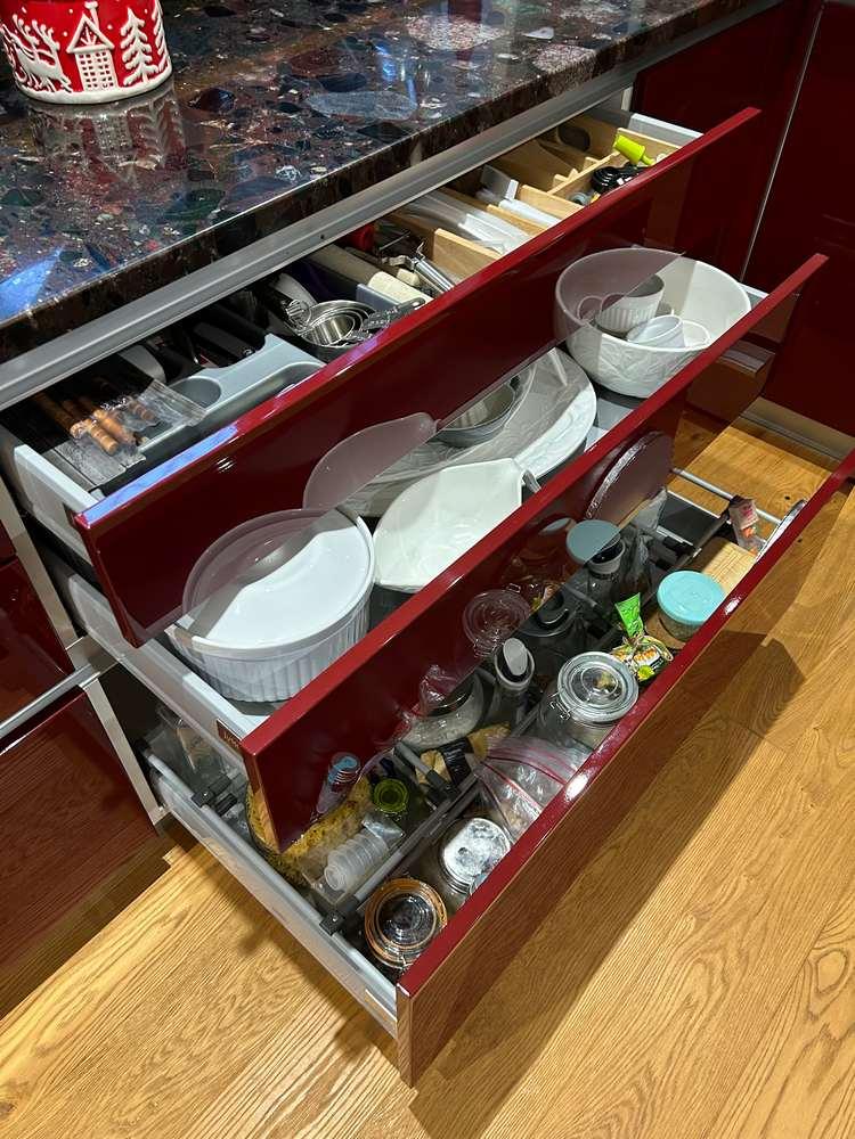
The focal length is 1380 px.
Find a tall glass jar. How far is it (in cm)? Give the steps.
Location: (586, 701)
Opposite edges: (543, 738), (624, 664)
Size in pixels = √((624 − 543)² + (738 − 664)²) = 110 px
Actual size ≈ 13.4 cm
Distance from the camera = focal length × actual size ÷ size in pixels = 1380 × 13.4 ÷ 110 = 168.1 cm
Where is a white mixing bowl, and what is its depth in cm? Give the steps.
Location: (651, 360)
Opposite edges: (592, 378), (738, 283)
Size in pixels = √((738 − 592)² + (378 − 283)²) = 174 px
Actual size ≈ 21.3 cm
Distance from the camera = focal length × actual size ÷ size in pixels = 1380 × 21.3 ÷ 174 = 168.9 cm
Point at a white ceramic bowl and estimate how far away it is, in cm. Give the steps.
Location: (277, 604)
Opposite edges: (200, 672), (364, 524)
Size in pixels = √((364 − 200)² + (672 − 524)²) = 221 px
Actual size ≈ 22.4 cm
Distance from the camera = focal length × actual size ÷ size in pixels = 1380 × 22.4 ÷ 221 = 139.9 cm
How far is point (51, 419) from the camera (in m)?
1.36
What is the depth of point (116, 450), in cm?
132.6
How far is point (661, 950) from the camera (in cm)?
181.5
